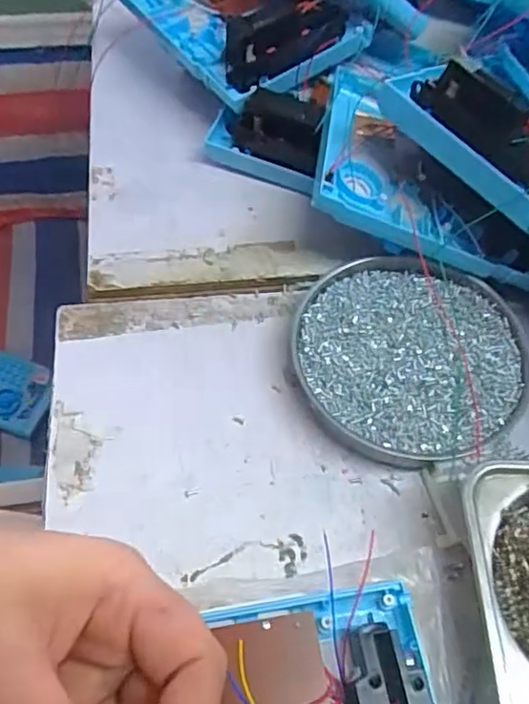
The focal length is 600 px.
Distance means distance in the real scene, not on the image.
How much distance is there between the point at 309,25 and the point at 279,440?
0.299m

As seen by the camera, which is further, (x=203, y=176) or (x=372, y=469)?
(x=203, y=176)

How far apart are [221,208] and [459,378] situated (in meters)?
0.197

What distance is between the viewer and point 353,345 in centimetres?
35.6

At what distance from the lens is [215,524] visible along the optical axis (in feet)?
1.011

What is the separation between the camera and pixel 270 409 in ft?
1.136

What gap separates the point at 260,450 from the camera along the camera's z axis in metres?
0.332

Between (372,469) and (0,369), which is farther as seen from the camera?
(0,369)

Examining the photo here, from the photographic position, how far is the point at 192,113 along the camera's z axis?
45.8cm

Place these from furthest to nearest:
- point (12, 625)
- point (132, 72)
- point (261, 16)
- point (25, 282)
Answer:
point (25, 282), point (132, 72), point (261, 16), point (12, 625)

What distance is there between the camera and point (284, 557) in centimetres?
30.1

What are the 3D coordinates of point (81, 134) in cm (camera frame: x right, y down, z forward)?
(-33.4, -39.7, 111.9)

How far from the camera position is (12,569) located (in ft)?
0.566

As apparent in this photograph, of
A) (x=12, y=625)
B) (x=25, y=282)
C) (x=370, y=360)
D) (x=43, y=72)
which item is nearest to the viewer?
(x=12, y=625)

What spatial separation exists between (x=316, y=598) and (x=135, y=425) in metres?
0.143

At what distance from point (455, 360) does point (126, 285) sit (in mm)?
205

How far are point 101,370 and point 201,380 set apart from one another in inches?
2.36

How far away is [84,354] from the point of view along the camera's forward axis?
36.4 cm

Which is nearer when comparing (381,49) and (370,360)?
(370,360)

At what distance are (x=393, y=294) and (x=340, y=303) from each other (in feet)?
0.121

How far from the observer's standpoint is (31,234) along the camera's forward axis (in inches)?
51.31

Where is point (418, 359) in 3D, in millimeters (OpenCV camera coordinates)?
(92, 5, 354)

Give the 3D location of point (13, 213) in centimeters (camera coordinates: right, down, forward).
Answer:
(-52.9, -29.3, 129.0)
